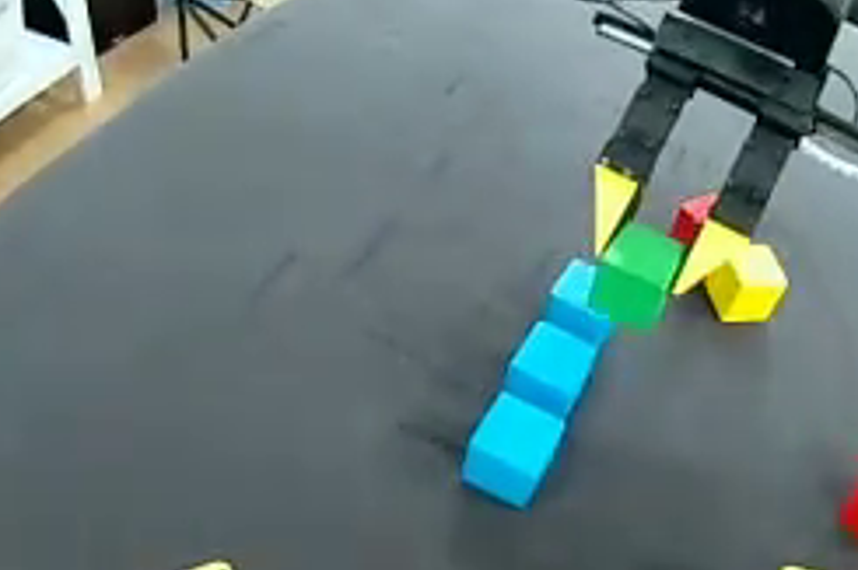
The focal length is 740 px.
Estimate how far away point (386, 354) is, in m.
0.344
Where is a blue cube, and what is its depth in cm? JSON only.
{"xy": [513, 449], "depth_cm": 28.6}
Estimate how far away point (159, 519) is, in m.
0.270
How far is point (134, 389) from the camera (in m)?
0.307
